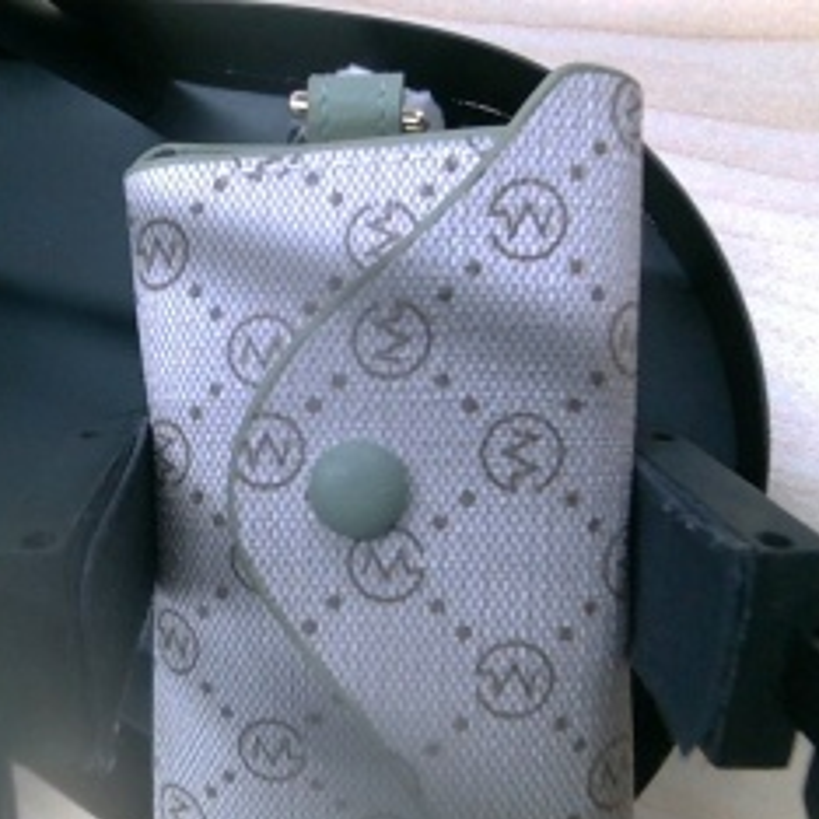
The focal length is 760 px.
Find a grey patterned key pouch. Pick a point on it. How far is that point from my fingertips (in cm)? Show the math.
Where the fingertips would meet: pixel (360, 463), depth ≈ 11.2 cm
Grey patterned key pouch: pixel (386, 278), depth ≈ 7.6 cm
Forward = object depth - fingertip depth = 7.6 - 11.2 = -3.6 cm
Right of the fingertips ≈ 0.0 cm
Down from the fingertips ≈ -2.1 cm
Total distance = √(forward² + right² + down²) = √((-3.6)² + 0.0² + (-2.1)²) = 4.2 cm
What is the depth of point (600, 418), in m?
0.076
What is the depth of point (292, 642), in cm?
8.3
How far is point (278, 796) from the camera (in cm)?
8.7
